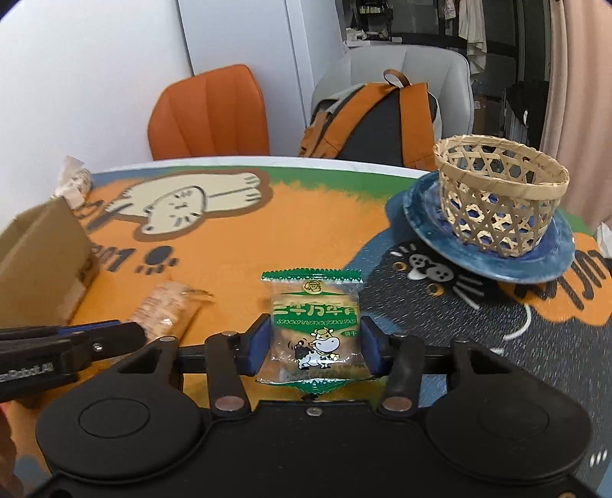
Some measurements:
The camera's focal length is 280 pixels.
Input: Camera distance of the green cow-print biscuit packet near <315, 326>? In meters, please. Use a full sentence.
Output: The green cow-print biscuit packet near <315, 326> is at a depth of 0.130 m.
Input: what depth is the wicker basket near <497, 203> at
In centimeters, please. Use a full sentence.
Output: Looking through the camera, the wicker basket near <497, 203> is about 15.1 cm away.
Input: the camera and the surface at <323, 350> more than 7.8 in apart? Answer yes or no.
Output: No.
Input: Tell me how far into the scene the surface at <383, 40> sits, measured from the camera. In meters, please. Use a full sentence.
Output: The camera is separated from the surface at <383, 40> by 2.001 m.
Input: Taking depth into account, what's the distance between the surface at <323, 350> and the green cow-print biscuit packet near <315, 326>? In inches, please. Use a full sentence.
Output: The distance from the surface at <323, 350> to the green cow-print biscuit packet near <315, 326> is 0.5 in.
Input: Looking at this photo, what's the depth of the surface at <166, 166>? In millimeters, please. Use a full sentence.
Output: Looking through the camera, the surface at <166, 166> is about 483 mm away.
